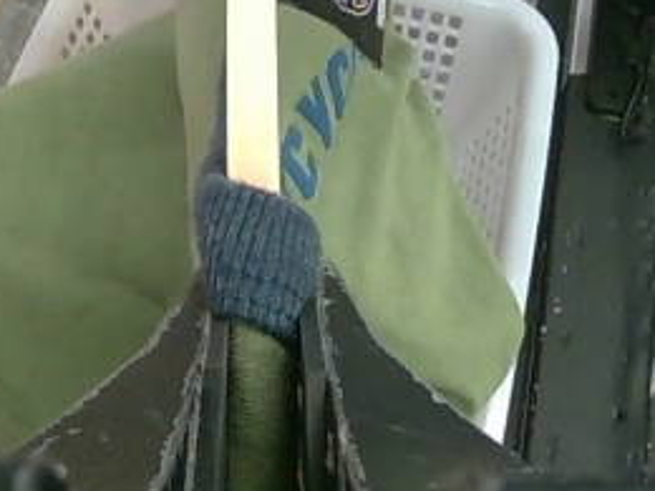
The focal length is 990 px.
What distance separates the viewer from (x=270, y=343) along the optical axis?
0.117 meters

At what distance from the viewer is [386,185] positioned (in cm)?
39.8

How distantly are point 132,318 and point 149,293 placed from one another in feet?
0.037

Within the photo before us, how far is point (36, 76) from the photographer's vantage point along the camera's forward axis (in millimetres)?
405

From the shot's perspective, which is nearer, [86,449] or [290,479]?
[86,449]

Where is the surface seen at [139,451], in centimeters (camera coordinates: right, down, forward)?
(-1.5, 1.7, 8.1)

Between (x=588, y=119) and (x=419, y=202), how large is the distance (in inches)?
9.67

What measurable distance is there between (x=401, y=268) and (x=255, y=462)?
0.918ft

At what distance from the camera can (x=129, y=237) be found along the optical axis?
369 mm

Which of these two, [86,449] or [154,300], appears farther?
[154,300]

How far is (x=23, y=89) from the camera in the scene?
40.1 centimetres

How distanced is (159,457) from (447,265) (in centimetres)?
32.5

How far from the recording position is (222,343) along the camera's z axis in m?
0.115

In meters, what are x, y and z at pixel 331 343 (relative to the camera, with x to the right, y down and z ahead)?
(0.000, 0.011, 0.110)

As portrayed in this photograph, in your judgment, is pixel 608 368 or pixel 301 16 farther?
pixel 608 368

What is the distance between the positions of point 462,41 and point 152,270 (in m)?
0.252

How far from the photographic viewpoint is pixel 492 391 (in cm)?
40.2

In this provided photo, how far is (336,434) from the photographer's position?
0.286 feet

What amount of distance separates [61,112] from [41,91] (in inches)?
0.55

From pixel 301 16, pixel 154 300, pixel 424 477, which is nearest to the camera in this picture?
pixel 424 477

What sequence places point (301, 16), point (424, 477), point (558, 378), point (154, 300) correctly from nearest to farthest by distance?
point (424, 477) < point (301, 16) < point (154, 300) < point (558, 378)

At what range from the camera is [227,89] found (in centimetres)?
12.8

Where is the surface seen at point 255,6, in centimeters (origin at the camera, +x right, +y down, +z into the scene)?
(-1.0, -3.3, 13.2)
